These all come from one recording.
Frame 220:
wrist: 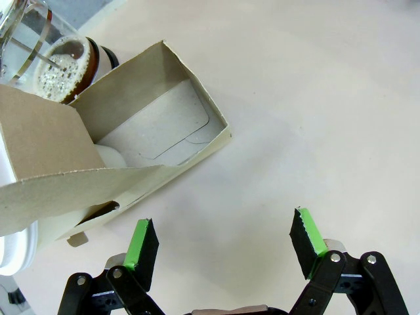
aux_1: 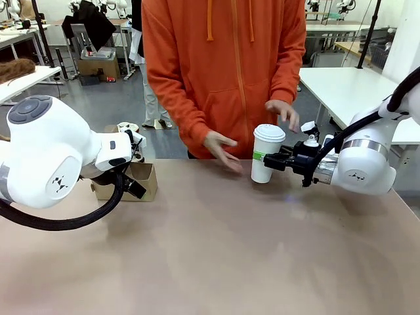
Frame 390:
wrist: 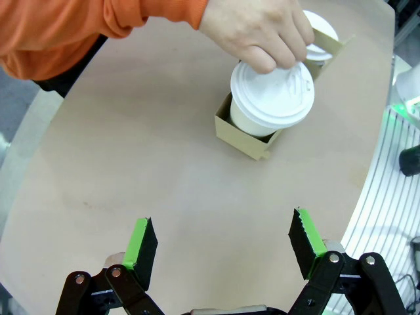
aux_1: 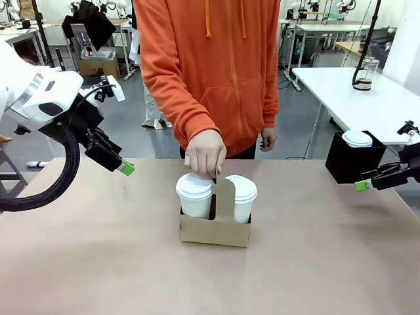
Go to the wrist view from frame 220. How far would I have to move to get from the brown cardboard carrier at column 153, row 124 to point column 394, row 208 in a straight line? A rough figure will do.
~29 centimeters
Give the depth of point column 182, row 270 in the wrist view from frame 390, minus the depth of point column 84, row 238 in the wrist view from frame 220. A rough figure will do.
10 centimeters
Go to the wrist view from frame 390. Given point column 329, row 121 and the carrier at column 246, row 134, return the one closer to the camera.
the carrier at column 246, row 134
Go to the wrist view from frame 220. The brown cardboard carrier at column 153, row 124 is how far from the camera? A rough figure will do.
~25 centimeters
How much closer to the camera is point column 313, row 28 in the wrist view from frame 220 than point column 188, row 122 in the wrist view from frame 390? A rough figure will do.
18 centimeters
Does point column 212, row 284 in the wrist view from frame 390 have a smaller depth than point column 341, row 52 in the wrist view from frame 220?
no
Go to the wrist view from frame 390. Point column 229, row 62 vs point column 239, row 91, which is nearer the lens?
point column 239, row 91
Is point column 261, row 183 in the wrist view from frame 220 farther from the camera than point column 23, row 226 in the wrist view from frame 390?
no
